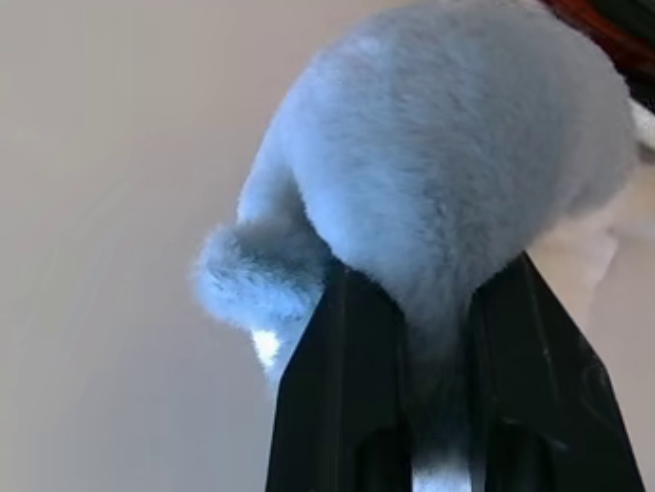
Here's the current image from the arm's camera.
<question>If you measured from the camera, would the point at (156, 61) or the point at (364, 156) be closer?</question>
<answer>The point at (364, 156).</answer>
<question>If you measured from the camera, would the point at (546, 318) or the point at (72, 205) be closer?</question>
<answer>The point at (546, 318).</answer>
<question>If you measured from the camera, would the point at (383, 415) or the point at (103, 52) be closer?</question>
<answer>The point at (383, 415).</answer>
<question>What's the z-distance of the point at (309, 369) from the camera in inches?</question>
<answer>3.6 inches.</answer>
